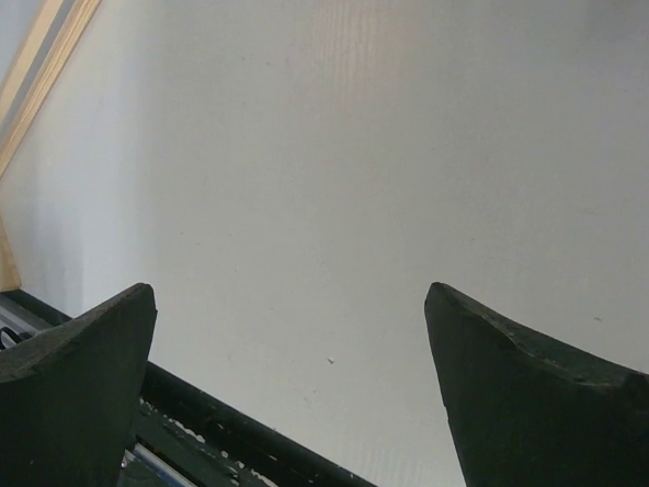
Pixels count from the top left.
the surface at x=86, y=260 depth from viewpoint (centimetres) = 47.4
closer to viewer the surface at x=507, y=394 vs the surface at x=45, y=150 = surface at x=507, y=394
spatial distance the surface at x=507, y=394 to the surface at x=117, y=213 (centimetres) = 41.2
depth of the surface at x=511, y=317 (centimetres) = 24.2
distance camera to the surface at x=541, y=341 (centimetres) = 9.9
